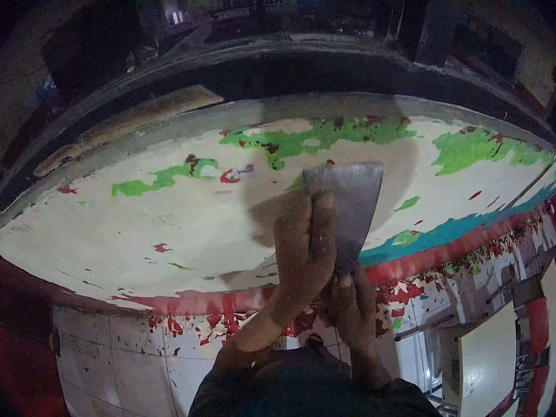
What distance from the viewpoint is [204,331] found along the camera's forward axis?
45.72 inches

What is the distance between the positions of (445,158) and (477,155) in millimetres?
69

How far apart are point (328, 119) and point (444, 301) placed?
176.7cm

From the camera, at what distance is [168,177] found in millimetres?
155

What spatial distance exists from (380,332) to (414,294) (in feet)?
1.23

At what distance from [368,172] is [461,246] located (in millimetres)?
1856

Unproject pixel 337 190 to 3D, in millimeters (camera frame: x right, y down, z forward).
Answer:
(52, -16, 182)

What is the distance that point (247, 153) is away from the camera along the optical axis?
15.3 cm

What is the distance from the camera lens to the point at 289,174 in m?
0.18

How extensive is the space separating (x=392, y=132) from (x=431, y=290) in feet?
5.37

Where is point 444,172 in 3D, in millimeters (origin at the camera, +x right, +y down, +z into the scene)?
(207, -48, 206)

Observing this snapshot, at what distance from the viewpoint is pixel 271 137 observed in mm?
144

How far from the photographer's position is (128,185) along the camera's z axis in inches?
5.98

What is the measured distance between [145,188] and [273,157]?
4.45 inches

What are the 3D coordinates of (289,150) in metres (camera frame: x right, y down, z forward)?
(0.008, -0.044, 0.157)

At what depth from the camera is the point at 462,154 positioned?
7.01 inches

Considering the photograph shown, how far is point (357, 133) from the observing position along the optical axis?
0.15 meters

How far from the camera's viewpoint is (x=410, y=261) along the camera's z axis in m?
1.30
